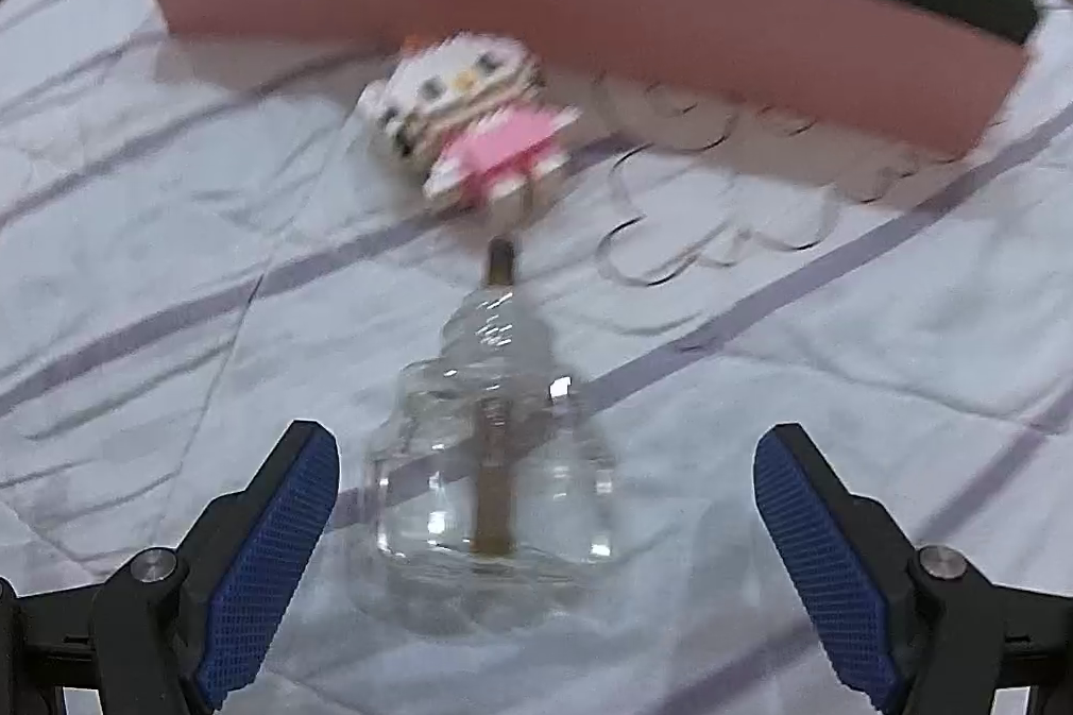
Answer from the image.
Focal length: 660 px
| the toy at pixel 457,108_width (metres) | 0.051 |
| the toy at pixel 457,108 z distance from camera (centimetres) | 15.2 |
